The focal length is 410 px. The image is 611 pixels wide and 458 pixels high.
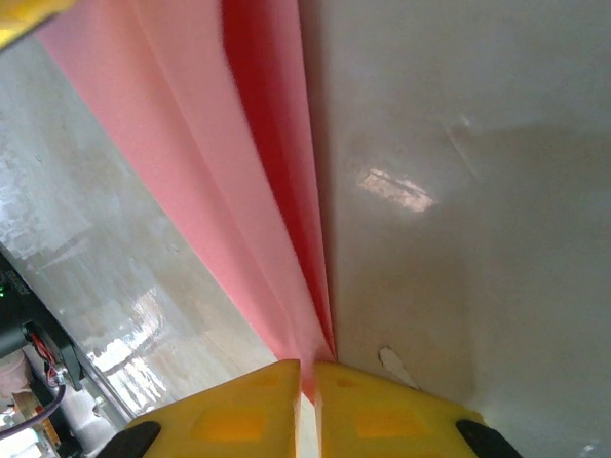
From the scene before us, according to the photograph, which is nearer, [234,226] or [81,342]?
[234,226]

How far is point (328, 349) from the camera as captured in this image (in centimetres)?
8.3

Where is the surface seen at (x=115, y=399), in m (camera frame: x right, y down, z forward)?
(-0.140, 0.126, 0.298)

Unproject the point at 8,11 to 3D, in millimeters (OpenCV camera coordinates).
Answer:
(-52, -38, 71)

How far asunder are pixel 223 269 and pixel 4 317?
368 millimetres

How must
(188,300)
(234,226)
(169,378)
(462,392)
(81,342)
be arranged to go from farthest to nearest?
(81,342) > (169,378) > (188,300) > (234,226) > (462,392)

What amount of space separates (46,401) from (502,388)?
79.9 centimetres

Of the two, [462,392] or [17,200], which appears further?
[17,200]

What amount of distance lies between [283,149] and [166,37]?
0.033m

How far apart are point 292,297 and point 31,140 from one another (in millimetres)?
158

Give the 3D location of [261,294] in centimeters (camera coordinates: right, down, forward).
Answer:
(-1.0, 1.5, 9.2)

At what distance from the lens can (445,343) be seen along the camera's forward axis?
6.4 cm

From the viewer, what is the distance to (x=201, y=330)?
13.1 cm

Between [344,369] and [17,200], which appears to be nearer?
[344,369]

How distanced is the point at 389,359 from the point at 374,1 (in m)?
0.059

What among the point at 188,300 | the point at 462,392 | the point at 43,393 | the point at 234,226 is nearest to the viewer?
the point at 462,392

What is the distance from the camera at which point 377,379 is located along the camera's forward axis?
7.8 centimetres

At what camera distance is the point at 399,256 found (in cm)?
6.4

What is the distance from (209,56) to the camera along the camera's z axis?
0.069m

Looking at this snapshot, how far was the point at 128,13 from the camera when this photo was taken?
0.082 m

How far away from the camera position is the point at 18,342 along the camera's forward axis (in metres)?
0.375

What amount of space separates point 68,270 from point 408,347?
0.220m

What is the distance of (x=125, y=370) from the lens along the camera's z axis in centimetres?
23.3
